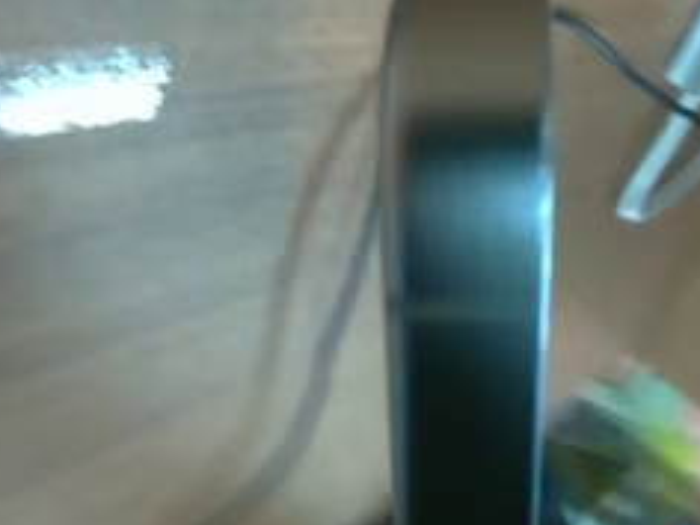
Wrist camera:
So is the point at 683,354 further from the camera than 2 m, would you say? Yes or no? No
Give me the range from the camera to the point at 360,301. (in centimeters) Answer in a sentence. The point at 360,301 appears at a camera distance of 37.0 cm.
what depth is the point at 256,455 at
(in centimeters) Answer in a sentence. Looking through the camera, the point at 256,455 is about 38.7 cm away.
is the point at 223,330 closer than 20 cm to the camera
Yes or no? No
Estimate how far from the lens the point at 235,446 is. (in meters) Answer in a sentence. The distance from the camera to the point at 235,446 is 0.367 m.
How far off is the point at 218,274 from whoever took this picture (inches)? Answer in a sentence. The point at 218,274 appears at a camera distance of 11.2 in.
